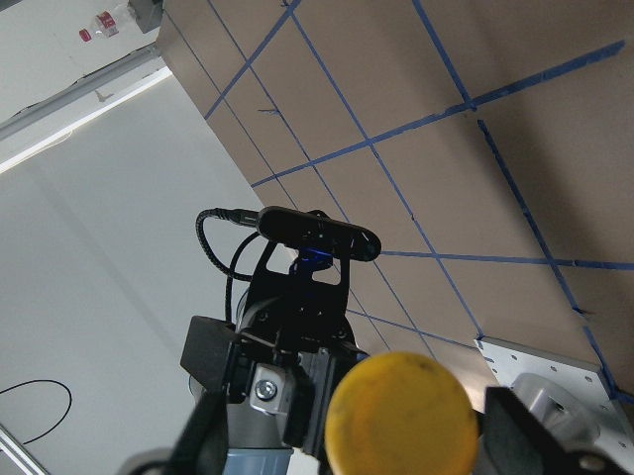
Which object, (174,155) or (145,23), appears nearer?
(145,23)

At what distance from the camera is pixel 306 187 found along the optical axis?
1.098 m

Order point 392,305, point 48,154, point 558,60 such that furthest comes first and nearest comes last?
point 48,154
point 392,305
point 558,60

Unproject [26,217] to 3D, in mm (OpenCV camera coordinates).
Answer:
(-1049, -73, 1646)

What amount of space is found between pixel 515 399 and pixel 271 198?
1.238 meters

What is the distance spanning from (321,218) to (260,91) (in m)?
0.735

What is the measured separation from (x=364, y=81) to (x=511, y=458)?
0.634 metres

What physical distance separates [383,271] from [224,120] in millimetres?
600

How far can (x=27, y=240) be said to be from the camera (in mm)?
1650

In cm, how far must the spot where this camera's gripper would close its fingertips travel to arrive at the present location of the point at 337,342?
10.4

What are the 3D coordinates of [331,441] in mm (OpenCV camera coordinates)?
(3, 51, 116)

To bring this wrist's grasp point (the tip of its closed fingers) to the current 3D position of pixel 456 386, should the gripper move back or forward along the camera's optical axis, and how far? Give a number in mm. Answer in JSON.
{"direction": "back", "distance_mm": 48}

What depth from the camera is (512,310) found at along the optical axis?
754 mm

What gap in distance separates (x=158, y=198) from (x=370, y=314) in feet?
3.212

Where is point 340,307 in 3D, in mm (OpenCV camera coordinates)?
(14, 45, 300)

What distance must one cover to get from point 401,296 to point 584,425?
435mm

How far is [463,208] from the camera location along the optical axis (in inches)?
27.23

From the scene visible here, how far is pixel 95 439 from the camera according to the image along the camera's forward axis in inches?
69.26

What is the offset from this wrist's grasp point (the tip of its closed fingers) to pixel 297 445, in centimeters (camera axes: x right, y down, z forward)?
(-2.2, 4.1, 5.7)

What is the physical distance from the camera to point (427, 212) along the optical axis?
0.770 meters

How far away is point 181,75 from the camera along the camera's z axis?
4.270 feet

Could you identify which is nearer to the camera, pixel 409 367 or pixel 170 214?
pixel 409 367

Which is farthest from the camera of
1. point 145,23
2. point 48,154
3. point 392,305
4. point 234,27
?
point 48,154

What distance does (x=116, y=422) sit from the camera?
1.780 m

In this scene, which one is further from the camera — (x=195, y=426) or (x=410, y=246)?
(x=410, y=246)

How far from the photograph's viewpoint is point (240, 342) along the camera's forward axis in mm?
222

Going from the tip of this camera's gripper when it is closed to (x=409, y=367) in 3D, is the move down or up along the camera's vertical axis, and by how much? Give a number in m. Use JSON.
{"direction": "up", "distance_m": 0.025}
